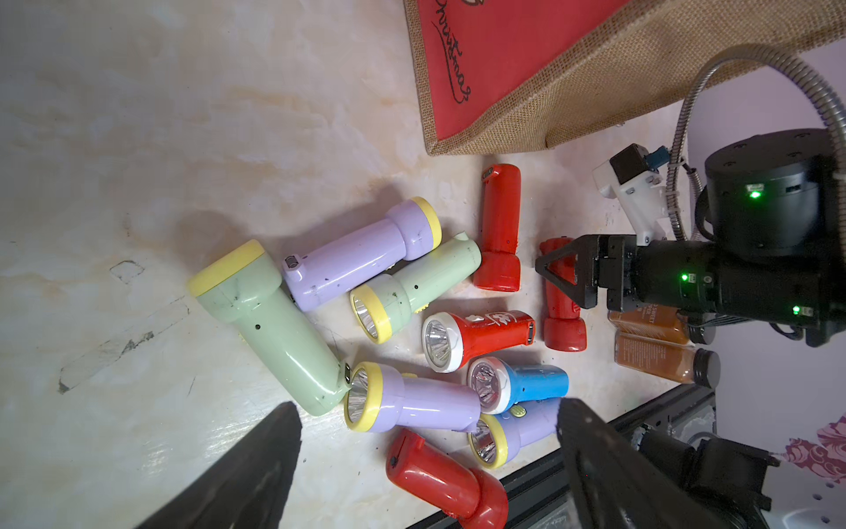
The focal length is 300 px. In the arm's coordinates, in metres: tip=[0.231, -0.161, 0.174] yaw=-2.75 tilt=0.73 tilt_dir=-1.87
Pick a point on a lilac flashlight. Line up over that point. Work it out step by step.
Lilac flashlight: at (321, 274)
Spot straight below the gripper: (325, 335)
Error right in the picture ≈ -0.010 m
Error up in the picture ≈ 0.045 m
Picture right, in the arm's axes = (cos(yaw), sin(yaw)) = (cos(-2.75), sin(-2.75)) = (-0.924, -0.382)
Picture up, in the arm's axes = (-sin(yaw), cos(yaw)) = (0.382, -0.924)
Move = error right × picture right + error up × picture up = -0.010 × (-0.924, -0.382) + 0.045 × (0.382, -0.924) = (0.026, -0.038) m
Goal = tip + move = (0.231, -0.161) + (0.026, -0.038) = (0.257, -0.199) m
Distance to move = √(0.026² + (-0.038)²) = 0.046 m
Lined up before the move (within 0.02 m)? 0.046 ≥ 0.02, so no
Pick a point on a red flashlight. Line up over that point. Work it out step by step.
Red flashlight: at (468, 493)
Spot straight below the gripper: (325, 335)
Error right in the picture ≈ 0.120 m
Error up in the picture ≈ -0.135 m
Picture right, in the arm's axes = (cos(yaw), sin(yaw)) = (cos(-2.75), sin(-2.75)) = (-0.924, -0.382)
Picture up, in the arm's axes = (-sin(yaw), cos(yaw)) = (0.382, -0.924)
Move = error right × picture right + error up × picture up = 0.120 × (-0.924, -0.382) + (-0.135) × (0.382, -0.924) = (-0.162, 0.079) m
Goal = tip + move = (0.231, -0.161) + (-0.162, 0.079) = (0.069, -0.082) m
Distance to move = √((-0.162)² + 0.079²) = 0.180 m
Lined up before the move (within 0.02 m)? 0.180 ≥ 0.02, so no
